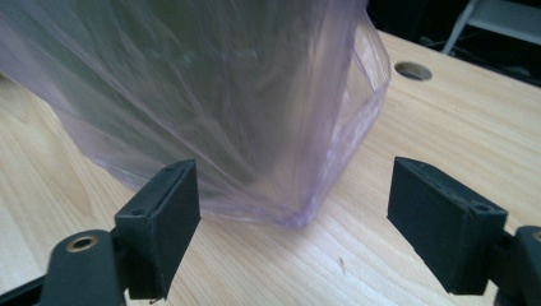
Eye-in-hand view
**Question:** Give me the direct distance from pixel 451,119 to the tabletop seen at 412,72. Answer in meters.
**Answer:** 0.098 m

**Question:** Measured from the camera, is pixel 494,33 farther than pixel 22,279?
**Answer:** yes

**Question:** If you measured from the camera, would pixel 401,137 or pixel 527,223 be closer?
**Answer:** pixel 527,223

